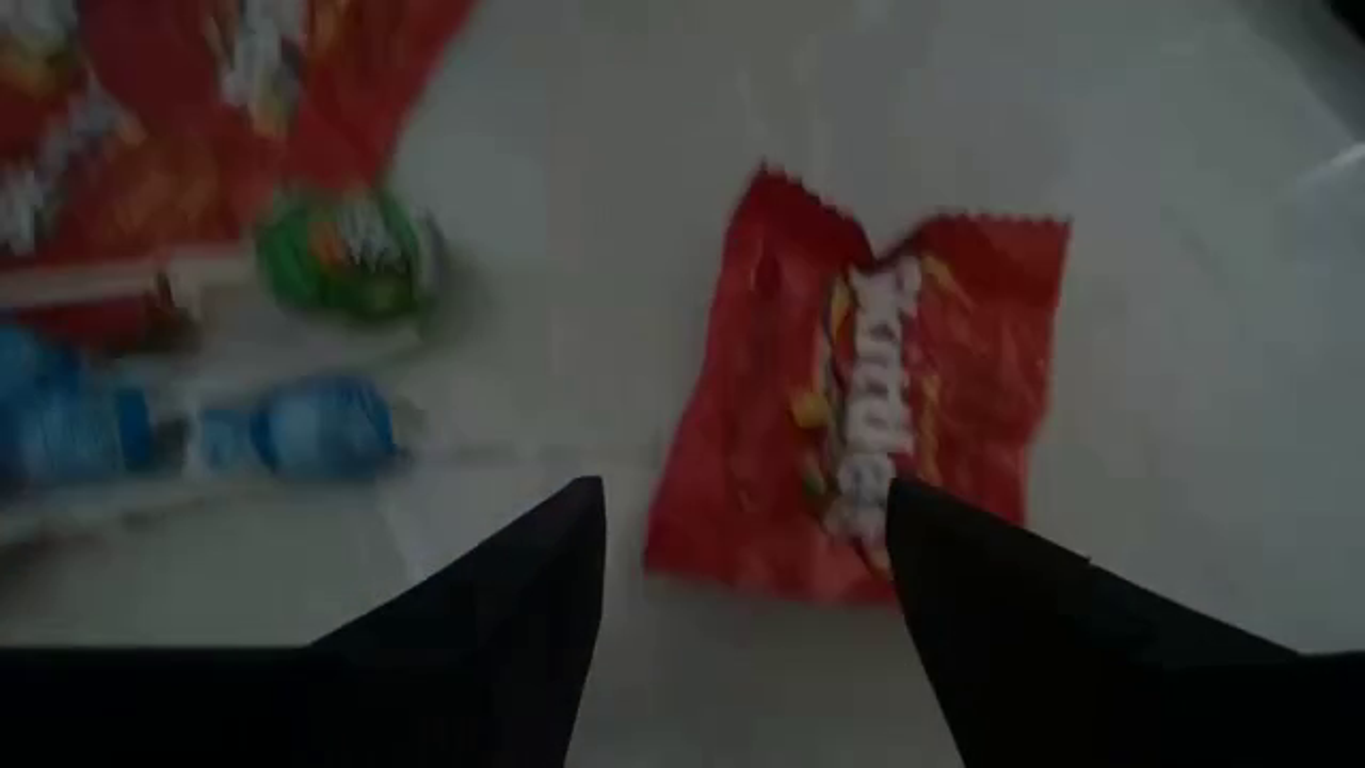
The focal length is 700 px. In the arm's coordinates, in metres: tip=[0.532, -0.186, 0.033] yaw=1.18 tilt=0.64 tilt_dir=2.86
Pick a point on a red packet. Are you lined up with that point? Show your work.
Red packet: pixel (875, 406)
Where the gripper would land if lowered vertically: (754, 518)
Gap right in the picture ≈ 0.024 m
Gap up in the picture ≈ 0.021 m
Picture right, in the arm's axes = (cos(yaw), sin(yaw)) = (cos(1.18), sin(1.18)) = (0.381, 0.925)
Picture up, in the arm's axes = (-sin(yaw), cos(yaw)) = (-0.925, 0.381)
Move = gap right * picture right + gap up * picture up = 0.024 * (0.381, 0.925) + 0.021 * (-0.925, 0.381) = (-0.010, 0.030) m
Goal = tip + move = (0.532, -0.186) + (-0.010, 0.030) = (0.522, -0.156) m
Length of the move = sqrt((-0.010)^2 + 0.030^2) = 0.032 m
Lined up (within 0.02 m)? 0.032 >= 0.02, so no
